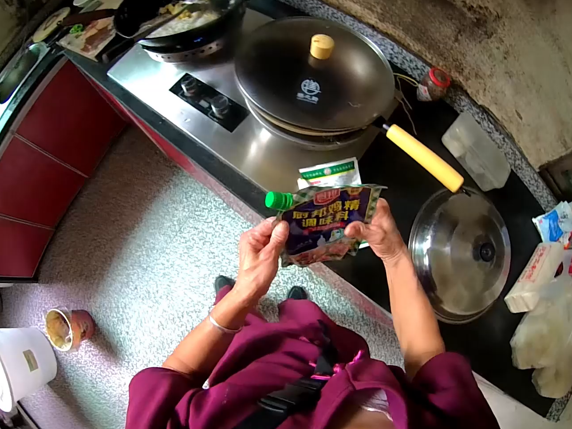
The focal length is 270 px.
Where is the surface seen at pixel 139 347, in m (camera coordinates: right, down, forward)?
(-0.826, 0.745, 1.231)

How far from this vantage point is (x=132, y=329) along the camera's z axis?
1235mm

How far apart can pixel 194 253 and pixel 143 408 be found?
3.900 ft

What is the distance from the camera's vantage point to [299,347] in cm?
40.2

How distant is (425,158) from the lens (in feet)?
1.315

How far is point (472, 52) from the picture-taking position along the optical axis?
460 millimetres

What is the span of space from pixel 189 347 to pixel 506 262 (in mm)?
733

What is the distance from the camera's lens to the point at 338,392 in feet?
0.709

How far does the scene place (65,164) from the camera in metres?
1.089

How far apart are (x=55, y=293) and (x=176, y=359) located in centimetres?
163.3

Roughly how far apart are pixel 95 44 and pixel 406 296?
110.3cm

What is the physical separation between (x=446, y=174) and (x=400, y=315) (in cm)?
24.0

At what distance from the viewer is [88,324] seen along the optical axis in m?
1.120

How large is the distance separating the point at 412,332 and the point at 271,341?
0.233 meters

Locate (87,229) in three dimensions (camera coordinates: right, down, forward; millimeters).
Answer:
(-1161, 91, 1272)

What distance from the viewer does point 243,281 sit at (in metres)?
0.345

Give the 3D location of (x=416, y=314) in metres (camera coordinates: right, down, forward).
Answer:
(0.201, 0.157, 0.367)

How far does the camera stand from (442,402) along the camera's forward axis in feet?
0.617
